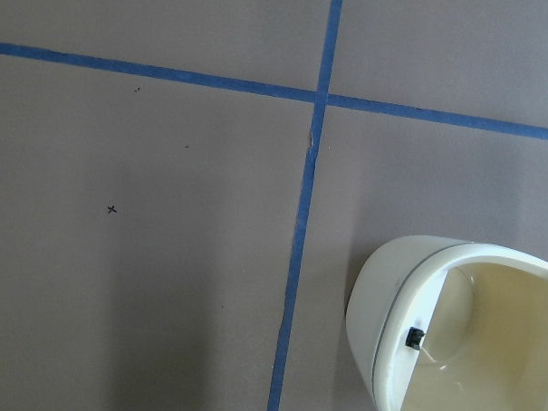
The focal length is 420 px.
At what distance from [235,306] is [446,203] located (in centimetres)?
20.8

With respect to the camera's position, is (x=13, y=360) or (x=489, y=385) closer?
(x=489, y=385)

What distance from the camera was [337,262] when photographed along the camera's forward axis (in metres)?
0.372

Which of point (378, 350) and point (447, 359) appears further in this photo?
point (447, 359)

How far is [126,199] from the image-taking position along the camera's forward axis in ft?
1.206

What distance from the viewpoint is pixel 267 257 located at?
1.215ft

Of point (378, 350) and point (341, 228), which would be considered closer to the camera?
point (378, 350)

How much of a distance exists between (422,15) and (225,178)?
0.743 ft

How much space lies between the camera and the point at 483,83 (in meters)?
0.371

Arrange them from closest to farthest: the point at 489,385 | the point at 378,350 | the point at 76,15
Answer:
the point at 378,350
the point at 489,385
the point at 76,15

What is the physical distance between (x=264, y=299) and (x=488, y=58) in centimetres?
29.3

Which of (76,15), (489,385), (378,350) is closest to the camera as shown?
(378,350)

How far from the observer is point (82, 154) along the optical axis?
366 mm

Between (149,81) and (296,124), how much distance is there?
0.134 metres

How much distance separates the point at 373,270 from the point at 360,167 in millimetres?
97

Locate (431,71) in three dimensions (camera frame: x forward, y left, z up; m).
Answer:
(0.370, -0.140, 0.119)

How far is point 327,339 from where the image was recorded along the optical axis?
37.3cm

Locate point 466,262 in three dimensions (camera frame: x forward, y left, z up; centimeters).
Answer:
(23.7, -10.9, -3.2)

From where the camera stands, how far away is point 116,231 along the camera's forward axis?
36.8cm

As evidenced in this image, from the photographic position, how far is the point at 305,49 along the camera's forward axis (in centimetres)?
36.8

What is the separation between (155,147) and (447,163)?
259 millimetres

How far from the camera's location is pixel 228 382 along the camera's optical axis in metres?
0.372

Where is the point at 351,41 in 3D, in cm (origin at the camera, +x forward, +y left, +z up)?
(36.9, -6.9, 14.5)
